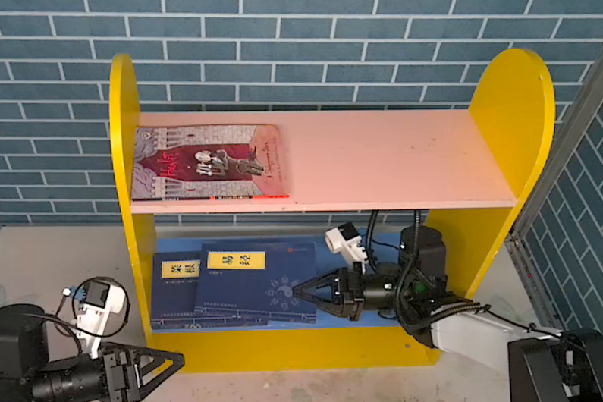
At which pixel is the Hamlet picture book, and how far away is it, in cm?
(189, 162), 73.8 cm
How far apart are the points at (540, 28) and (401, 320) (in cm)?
58.5
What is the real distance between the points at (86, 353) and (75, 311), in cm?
5.3
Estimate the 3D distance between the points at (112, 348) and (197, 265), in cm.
28.4
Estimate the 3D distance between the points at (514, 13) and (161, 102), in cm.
62.4
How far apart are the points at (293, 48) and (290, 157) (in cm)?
31.1
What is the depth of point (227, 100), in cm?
104.4
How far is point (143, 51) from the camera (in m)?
0.98
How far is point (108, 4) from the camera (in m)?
0.92
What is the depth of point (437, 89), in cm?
102.6
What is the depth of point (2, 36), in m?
0.96
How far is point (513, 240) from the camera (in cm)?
127.4
